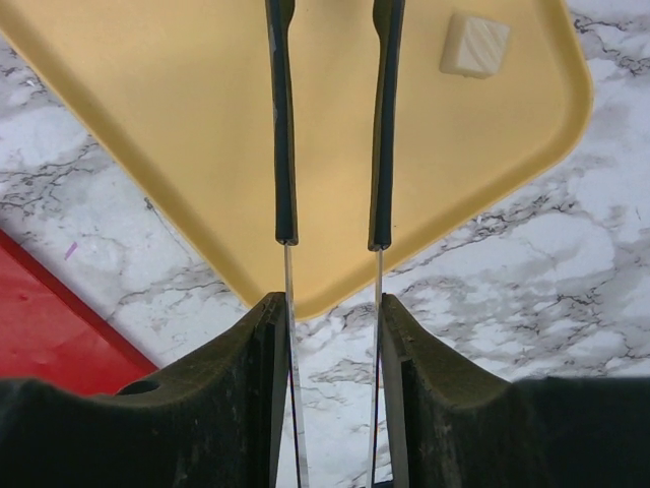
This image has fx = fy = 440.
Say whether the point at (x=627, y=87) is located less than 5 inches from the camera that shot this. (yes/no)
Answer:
No.
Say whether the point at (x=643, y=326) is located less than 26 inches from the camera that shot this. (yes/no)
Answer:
Yes.
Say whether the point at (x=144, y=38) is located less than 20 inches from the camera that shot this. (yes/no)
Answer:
Yes.
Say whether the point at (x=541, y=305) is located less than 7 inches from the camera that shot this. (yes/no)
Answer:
No.
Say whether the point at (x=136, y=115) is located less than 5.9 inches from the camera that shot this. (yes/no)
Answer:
No.
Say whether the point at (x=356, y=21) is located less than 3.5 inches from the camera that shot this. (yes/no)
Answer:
No.
